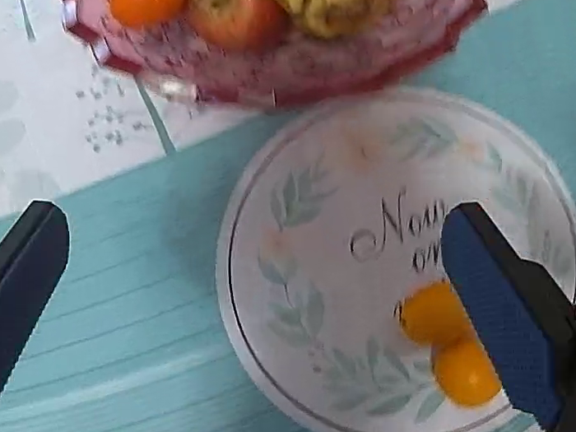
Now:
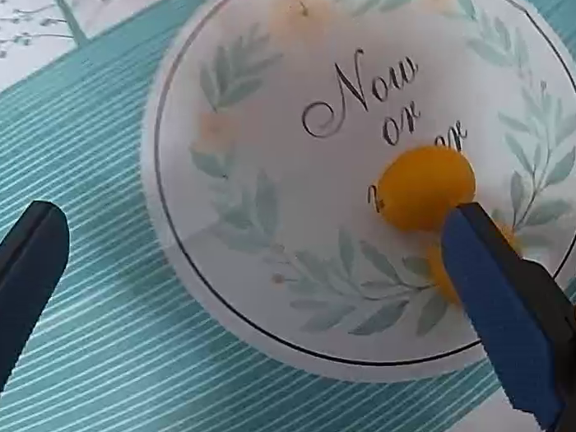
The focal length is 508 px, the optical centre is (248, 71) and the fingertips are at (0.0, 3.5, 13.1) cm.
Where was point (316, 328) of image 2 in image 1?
[340, 407]
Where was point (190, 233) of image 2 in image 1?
[250, 325]
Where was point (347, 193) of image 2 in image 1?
[378, 307]
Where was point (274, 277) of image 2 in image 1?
[313, 367]
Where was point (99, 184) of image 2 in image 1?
[177, 275]
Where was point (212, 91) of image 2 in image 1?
[280, 212]
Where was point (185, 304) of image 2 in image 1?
[240, 379]
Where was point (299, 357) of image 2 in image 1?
[323, 427]
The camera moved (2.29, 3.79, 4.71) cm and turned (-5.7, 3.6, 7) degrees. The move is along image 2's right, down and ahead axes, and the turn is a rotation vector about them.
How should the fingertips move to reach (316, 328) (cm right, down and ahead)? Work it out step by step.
Same point in image 1: (340, 407)
Lens distortion: too large to triangulate
Depth by eye ≈ 16.6 cm
Right of the camera ≈ 2.5 cm
Down from the camera ≈ 9.3 cm
From the fingertips = (right, down, depth) - fingertips = (2.5, 9.3, 16.6) - (0.0, 3.5, 13.1) = (2.5, 5.8, 3.5) cm
Would the fingertips close on that exact spot? no
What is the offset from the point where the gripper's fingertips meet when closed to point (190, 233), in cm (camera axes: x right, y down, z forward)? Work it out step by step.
Same point in image 1: (250, 325)
Lens distortion: too large to triangulate
Depth by eye ≈ 18.9 cm
Right of the camera ≈ -2.2 cm
Down from the camera ≈ 6.3 cm
From the fingertips = (right, down, depth) - fingertips = (-2.2, 6.3, 18.9) - (0.0, 3.5, 13.1) = (-2.2, 2.8, 5.8) cm
Would the fingertips close on that exact spot? no
